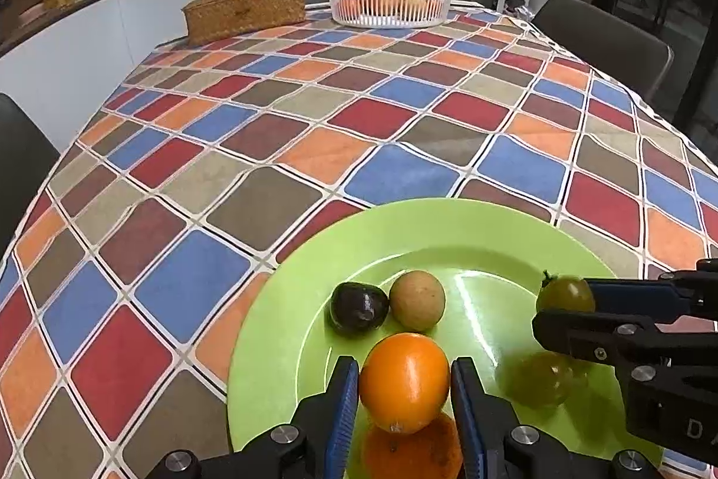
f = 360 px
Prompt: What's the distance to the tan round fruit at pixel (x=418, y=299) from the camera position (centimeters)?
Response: 17.2 cm

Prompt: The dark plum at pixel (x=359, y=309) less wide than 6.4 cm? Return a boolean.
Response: true

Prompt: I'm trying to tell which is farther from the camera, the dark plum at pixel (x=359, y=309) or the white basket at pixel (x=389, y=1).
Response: the white basket

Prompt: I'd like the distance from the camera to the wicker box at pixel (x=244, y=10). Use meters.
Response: 0.531 m

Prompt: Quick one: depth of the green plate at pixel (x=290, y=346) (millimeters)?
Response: 165 mm

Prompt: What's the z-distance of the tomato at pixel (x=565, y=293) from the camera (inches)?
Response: 5.7 in

